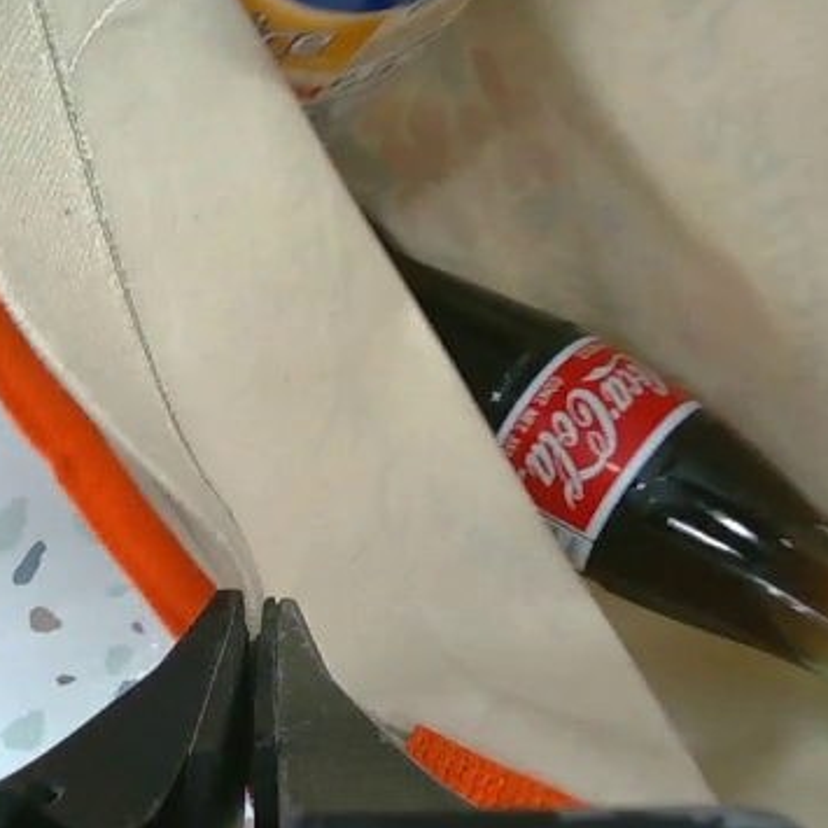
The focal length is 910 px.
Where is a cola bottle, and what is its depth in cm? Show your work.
Position in the image: (668, 509)
Opposite edges: (641, 606), (759, 453)
Span in pixels = sqrt((759 - 641)^2 + (606 - 453)^2) = 193 px
True span: about 4.9 cm
Distance from the camera = focal length * true span / span in pixels = 910 * 4.9 / 193 = 23.1 cm
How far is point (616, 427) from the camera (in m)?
0.228
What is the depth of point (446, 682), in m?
0.165
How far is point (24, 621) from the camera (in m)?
0.308
